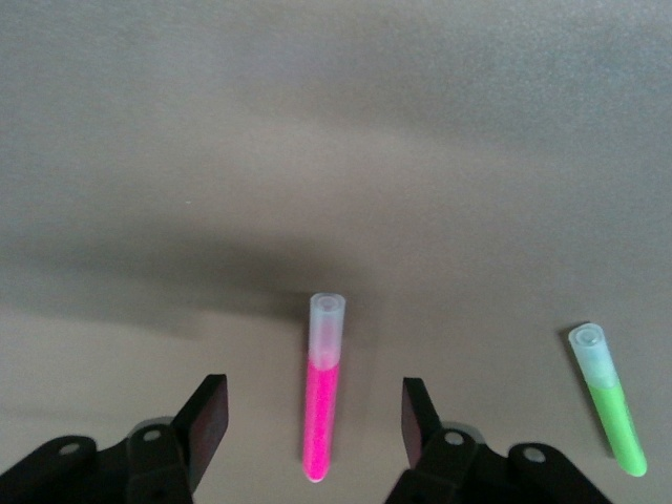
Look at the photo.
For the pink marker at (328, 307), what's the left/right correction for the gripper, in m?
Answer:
The lateral shift required before the jaws line up with the pink marker at (328, 307) is 0.006m right.
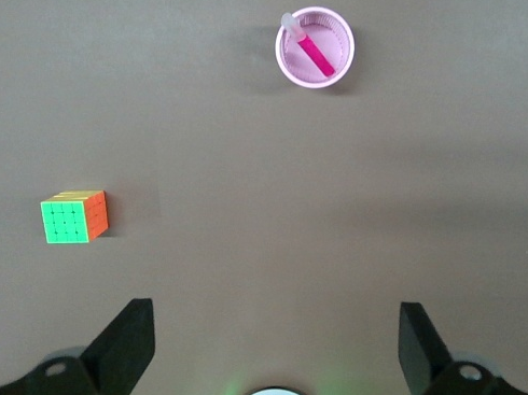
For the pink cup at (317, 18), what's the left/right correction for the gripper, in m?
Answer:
The lateral shift required before the jaws line up with the pink cup at (317, 18) is 0.028m right.
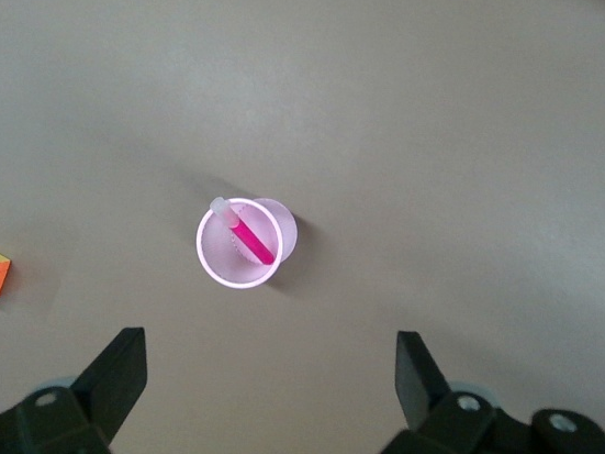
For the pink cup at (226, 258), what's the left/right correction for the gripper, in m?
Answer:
The lateral shift required before the jaws line up with the pink cup at (226, 258) is 0.069m left.
